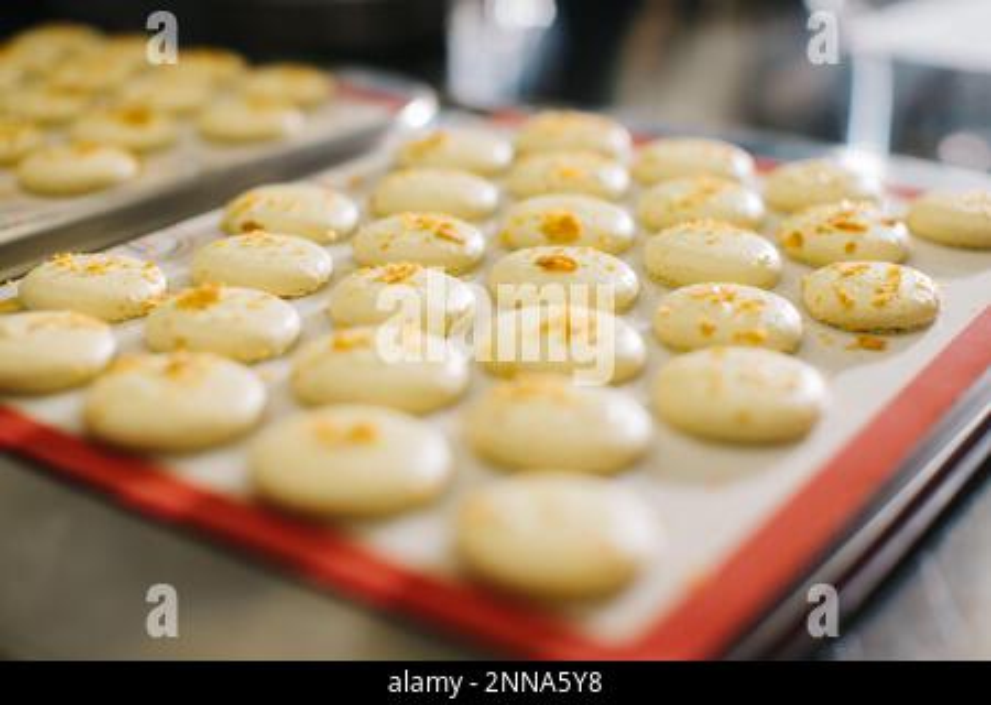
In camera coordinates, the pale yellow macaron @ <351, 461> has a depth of 38 centimetres.
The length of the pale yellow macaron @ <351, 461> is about 4 centimetres.
